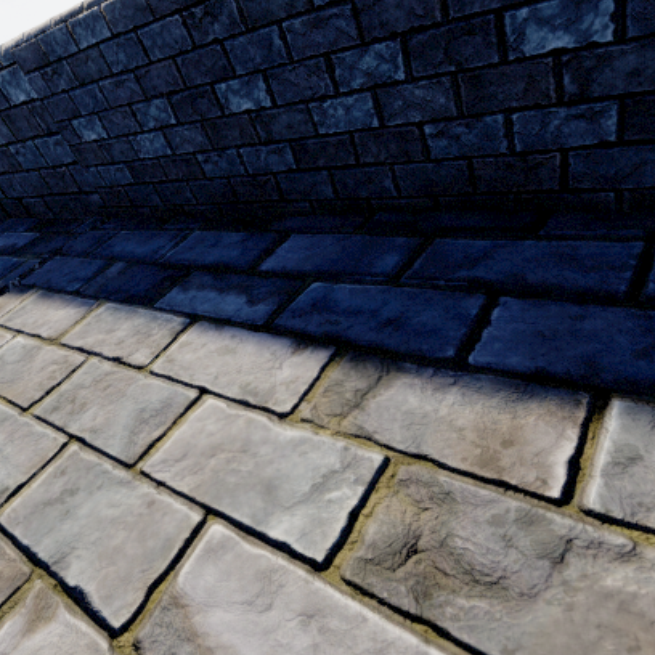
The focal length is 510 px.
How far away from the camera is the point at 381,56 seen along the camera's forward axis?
1588mm

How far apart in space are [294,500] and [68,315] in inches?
63.6

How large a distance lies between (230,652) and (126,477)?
56 cm

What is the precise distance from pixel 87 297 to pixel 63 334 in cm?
28

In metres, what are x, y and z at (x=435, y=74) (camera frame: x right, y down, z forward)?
(0.32, -0.76, 1.54)

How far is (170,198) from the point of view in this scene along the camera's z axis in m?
2.67

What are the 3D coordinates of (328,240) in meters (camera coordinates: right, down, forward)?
(0.00, -0.34, 1.98)

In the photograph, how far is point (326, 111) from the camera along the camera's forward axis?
1821 millimetres

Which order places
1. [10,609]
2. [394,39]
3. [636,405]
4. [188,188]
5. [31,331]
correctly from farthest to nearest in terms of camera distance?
1. [188,188]
2. [31,331]
3. [394,39]
4. [10,609]
5. [636,405]

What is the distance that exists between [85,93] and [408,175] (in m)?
1.72

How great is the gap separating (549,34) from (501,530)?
3.95 ft

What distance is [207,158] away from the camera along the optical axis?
2.31 meters

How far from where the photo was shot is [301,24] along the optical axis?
166cm

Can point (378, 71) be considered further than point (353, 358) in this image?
Yes

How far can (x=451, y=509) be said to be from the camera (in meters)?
0.98

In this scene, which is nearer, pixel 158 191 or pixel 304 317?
pixel 304 317

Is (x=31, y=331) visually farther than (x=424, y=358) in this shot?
Yes

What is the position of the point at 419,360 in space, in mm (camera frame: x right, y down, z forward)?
(236, 84, 1334)

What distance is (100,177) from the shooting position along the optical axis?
114 inches

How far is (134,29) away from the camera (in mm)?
2040

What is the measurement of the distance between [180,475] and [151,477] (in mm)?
101

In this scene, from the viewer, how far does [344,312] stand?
156 cm

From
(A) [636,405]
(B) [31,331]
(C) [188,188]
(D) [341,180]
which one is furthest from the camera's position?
(C) [188,188]
